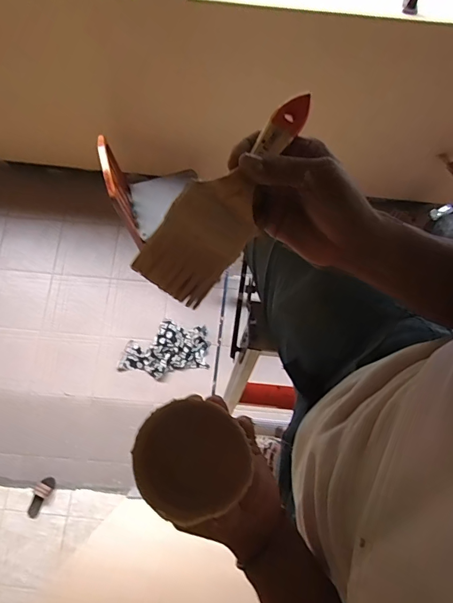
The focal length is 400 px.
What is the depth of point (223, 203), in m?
0.30
